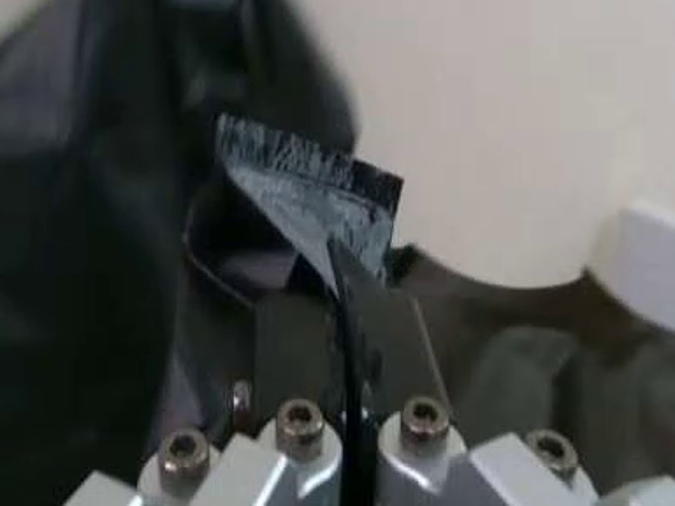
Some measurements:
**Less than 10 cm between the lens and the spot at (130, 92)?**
No

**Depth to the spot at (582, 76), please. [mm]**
580 mm

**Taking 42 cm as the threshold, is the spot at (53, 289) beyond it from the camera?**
No

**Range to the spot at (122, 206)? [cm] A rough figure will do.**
29 cm

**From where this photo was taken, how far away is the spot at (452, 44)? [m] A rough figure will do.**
0.47 m

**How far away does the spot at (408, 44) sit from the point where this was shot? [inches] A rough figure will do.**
18 in

